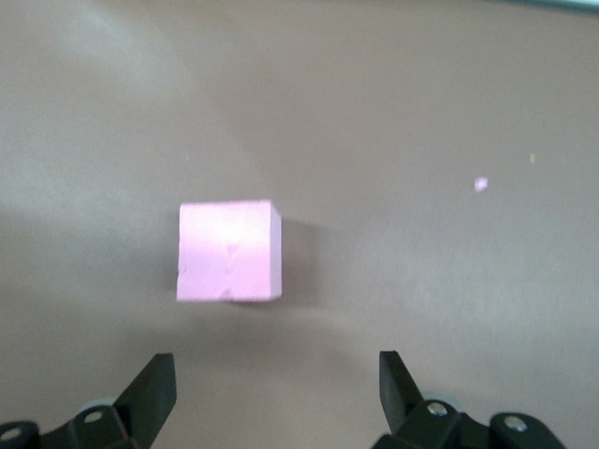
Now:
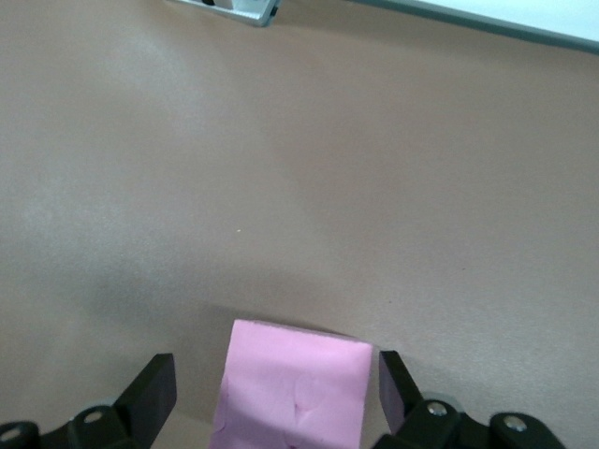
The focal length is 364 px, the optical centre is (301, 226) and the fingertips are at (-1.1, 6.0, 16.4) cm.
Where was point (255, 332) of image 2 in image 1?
[194, 210]
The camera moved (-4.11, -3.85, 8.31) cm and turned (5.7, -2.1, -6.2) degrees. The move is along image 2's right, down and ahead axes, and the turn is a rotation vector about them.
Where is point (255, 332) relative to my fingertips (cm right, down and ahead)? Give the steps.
Match in image 1: (194, 210)
Lens distortion: small
With the camera's turn undone = (194, 210) rotated by (-5.7, 2.1, 6.2) degrees = (209, 236)
Disparity in y = 236 - 332 = -96 px
Pixels from centre = 236 - 226 = 10 px
Depth = (focal length * move down - pixels from centre * move ahead) / disparity = (364 * (-3.85) - 10 * 8.31) / (-96) = (-1401.4 - 83.1) / (-96) = -1484.5 / (-96) = 15.5 cm
Right of the camera = (x - centre x) * depth / focal length = (255 - 301) * 15.5 / 364 = -2.0 cm
Down from the camera = (y - centre y) * depth / focal length = (332 - 226) * 15.5 / 364 = 4.5 cm
Offset = (right, down, depth) - fingertips = (-2.0, 4.5, 15.5) - (-1.1, 6.0, 16.4) = (-0.9, -1.5, -0.9) cm
If I closed now, would that point be between the fingertips? maybe
